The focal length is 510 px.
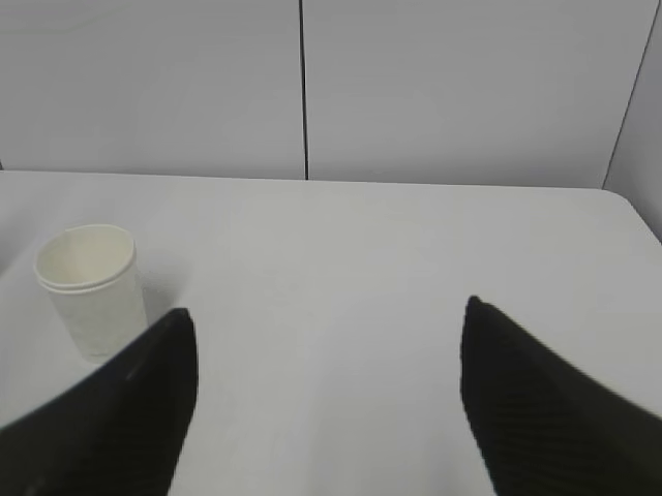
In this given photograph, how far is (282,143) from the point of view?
633 millimetres

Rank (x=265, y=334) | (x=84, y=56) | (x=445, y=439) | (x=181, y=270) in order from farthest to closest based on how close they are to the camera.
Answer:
(x=84, y=56)
(x=181, y=270)
(x=265, y=334)
(x=445, y=439)

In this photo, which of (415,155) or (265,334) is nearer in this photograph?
(265,334)

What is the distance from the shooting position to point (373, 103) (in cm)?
59.9

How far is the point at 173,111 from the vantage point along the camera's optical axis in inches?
24.16

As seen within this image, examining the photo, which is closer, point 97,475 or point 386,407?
point 97,475

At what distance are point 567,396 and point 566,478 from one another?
1.2cm

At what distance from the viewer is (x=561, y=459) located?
0.244 ft

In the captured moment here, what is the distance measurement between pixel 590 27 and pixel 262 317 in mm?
457

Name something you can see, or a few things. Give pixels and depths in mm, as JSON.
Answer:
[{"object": "cup", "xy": [91, 290], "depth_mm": 339}]

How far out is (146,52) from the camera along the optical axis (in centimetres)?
57.3

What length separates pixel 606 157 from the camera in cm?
63.3

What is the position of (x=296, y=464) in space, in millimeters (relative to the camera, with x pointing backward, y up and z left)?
(-326, -150, 24)

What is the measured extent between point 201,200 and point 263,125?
0.392ft

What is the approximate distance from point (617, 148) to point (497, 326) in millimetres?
626

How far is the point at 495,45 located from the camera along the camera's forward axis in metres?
0.558

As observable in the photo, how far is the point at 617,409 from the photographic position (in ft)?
0.248

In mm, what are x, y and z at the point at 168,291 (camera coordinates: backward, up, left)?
(-460, -57, 149)
